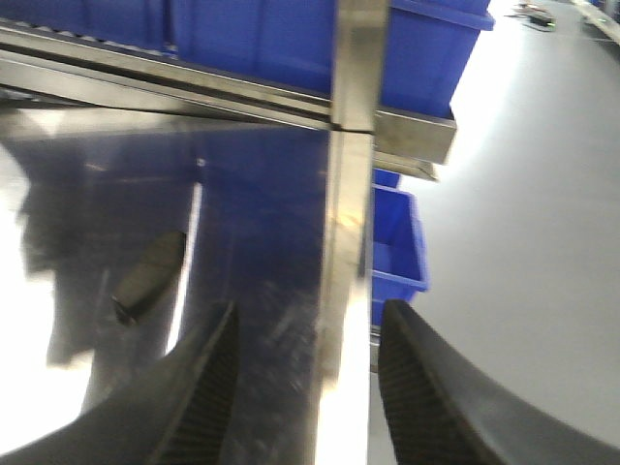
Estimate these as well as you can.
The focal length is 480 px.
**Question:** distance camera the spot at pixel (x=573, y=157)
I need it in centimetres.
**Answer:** 218.9 cm

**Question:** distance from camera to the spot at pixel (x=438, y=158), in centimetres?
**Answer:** 76.4 cm

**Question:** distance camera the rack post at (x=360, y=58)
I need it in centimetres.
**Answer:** 63.5 cm

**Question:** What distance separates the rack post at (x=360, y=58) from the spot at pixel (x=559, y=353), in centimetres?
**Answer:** 113.6 cm

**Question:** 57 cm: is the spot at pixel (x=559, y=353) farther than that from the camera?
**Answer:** yep

